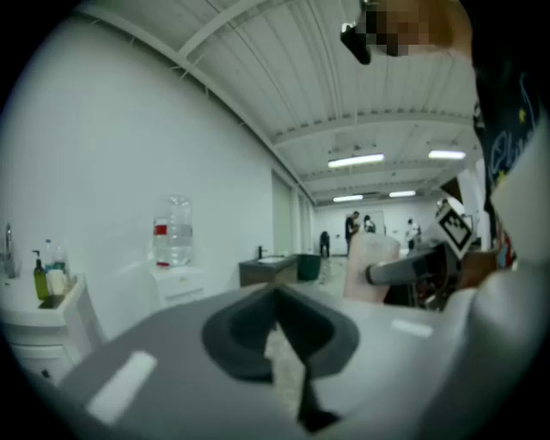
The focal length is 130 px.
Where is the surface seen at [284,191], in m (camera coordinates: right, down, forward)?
(0.240, -0.766, 3.384)

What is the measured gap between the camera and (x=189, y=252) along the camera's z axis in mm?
705

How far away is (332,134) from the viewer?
6.576 feet

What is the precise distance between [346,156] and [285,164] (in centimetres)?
147.1

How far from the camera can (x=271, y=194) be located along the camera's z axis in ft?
7.536

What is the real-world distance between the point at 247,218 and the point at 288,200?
6.742 feet

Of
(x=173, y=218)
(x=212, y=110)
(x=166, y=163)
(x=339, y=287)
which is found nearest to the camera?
(x=173, y=218)

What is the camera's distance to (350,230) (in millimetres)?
3193

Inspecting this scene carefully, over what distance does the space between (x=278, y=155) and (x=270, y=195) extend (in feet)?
2.791

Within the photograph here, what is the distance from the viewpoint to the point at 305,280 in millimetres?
2601

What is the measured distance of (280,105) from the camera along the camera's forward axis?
1.476 metres

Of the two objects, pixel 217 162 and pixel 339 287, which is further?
pixel 339 287

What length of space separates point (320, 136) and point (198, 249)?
257.4 centimetres

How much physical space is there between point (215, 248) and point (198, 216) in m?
0.344

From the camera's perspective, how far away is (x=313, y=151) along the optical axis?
2551mm

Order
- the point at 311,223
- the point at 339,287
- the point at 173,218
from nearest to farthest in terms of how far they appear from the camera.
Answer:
the point at 173,218 → the point at 339,287 → the point at 311,223

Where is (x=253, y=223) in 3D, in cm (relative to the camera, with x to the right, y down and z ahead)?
(-30.2, 5.4, 176.7)

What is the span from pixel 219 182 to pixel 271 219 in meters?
1.125

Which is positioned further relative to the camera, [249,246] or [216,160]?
[249,246]

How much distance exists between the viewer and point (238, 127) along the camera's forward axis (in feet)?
5.260

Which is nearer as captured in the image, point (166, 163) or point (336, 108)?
point (166, 163)

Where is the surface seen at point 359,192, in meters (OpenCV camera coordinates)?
(3.123, -1.044, 4.293)

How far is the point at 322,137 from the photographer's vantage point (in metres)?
2.118
